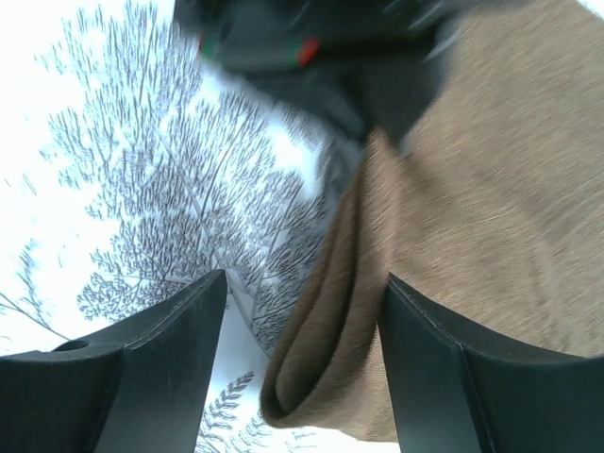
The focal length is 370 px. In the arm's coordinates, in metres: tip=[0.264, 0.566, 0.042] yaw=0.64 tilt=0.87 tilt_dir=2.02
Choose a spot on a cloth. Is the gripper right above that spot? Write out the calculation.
Cloth: pixel (485, 219)
Spot straight below the gripper: (292, 273)
Offset right in the picture ≈ 0.095 m
Offset up in the picture ≈ 0.024 m
Picture right, in the arm's axes = (cos(yaw), sin(yaw)) = (cos(0.64), sin(0.64)) = (0.802, 0.597)
Picture up, in the arm's axes = (-sin(yaw), cos(yaw)) = (-0.597, 0.802)
Move = offset right × picture right + offset up × picture up = 0.095 × (0.802, 0.597) + 0.024 × (-0.597, 0.802) = (0.062, 0.076) m
Target = tip + move = (0.264, 0.566) + (0.062, 0.076) = (0.326, 0.642) m
Length of the move = √(0.062² + 0.076²) = 0.098 m
Lined up (within 0.02 m)? 0.098 ≥ 0.02, so no
